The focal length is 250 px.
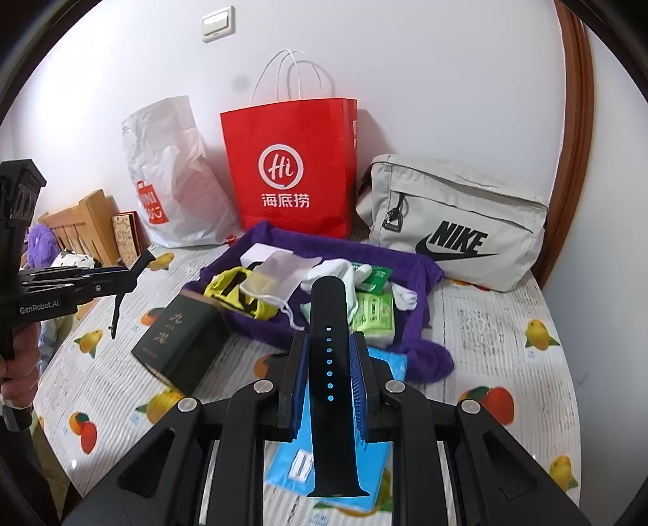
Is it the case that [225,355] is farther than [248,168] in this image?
No

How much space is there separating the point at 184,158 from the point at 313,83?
0.288m

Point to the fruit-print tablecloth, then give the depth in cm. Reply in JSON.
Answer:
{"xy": [506, 344], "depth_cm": 28.2}

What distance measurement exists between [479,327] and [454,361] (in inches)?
3.13

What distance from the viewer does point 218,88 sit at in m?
0.411

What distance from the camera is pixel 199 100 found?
0.431 meters

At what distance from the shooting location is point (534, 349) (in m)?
0.268

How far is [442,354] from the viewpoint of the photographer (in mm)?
264

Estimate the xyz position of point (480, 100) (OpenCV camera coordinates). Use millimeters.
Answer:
(297, -346, 333)

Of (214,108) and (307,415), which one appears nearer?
(307,415)

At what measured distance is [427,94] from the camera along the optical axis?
1.180 ft

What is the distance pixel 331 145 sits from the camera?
14.26 inches

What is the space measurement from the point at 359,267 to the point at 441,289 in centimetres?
14.5

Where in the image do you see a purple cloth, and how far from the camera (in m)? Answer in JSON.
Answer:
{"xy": [410, 274], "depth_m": 0.382}

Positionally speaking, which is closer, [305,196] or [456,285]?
[456,285]

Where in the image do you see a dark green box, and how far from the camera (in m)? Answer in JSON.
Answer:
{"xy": [182, 339], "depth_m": 0.239}

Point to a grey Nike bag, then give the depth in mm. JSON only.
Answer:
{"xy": [453, 231], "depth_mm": 350}

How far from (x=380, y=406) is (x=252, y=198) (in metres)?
0.461

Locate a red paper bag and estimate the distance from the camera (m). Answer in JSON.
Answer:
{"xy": [291, 169], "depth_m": 0.399}

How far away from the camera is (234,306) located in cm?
32.7

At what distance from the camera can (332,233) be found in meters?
0.466

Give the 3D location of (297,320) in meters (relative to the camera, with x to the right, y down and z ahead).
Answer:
(-0.042, 0.060, 0.328)
